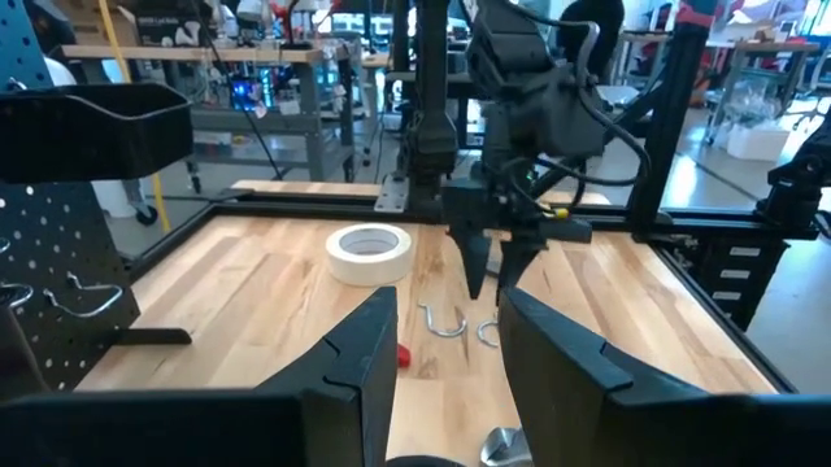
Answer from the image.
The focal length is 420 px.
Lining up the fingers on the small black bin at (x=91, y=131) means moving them 22 cm left and 3 cm up.
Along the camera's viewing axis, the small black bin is 26 cm out.
